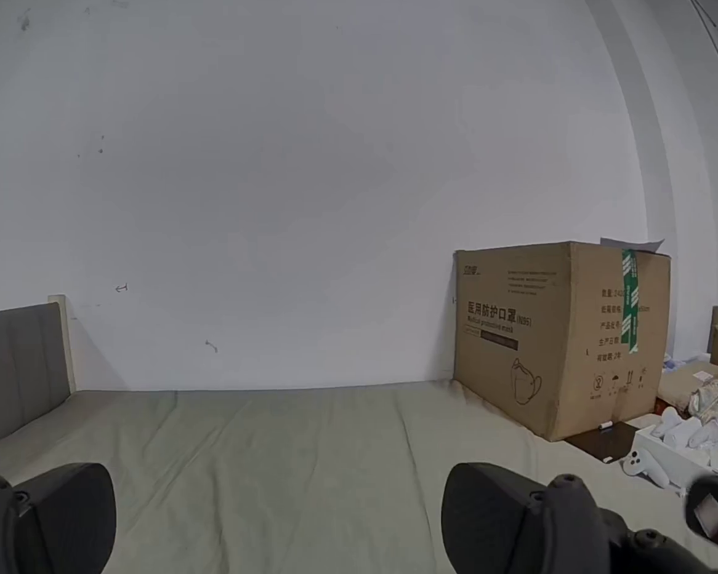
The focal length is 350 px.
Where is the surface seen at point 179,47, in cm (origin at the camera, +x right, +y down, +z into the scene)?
(-65.4, -99.7, 107.7)

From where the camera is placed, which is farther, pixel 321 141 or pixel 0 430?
pixel 321 141

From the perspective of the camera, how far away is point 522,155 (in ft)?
4.655

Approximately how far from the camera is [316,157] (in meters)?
1.214

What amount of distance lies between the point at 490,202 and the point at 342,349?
84.6 centimetres

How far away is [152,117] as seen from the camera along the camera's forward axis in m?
1.063

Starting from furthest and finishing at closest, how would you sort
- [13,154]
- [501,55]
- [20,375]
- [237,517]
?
[501,55] > [13,154] > [20,375] > [237,517]

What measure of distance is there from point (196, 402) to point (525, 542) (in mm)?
1149

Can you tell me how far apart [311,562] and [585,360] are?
776mm

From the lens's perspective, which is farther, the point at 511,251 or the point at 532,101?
the point at 532,101

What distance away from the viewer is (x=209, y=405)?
0.978 m

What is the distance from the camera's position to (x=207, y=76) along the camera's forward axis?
1110 millimetres

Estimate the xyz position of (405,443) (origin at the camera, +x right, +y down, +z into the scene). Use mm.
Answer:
(126, 374, 797)

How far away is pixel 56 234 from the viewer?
3.193ft

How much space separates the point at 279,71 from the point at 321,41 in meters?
0.231

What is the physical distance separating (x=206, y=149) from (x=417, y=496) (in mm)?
1231

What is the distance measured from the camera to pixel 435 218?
1.326 m

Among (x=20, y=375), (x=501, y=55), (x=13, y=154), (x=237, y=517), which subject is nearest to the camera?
(x=237, y=517)

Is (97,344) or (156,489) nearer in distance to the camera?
(156,489)

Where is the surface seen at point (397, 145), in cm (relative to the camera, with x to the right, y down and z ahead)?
(16.3, -53.7, 128.4)

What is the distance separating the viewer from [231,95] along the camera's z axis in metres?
1.136

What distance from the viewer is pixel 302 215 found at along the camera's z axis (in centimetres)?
120.7

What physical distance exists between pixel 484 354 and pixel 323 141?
932 mm
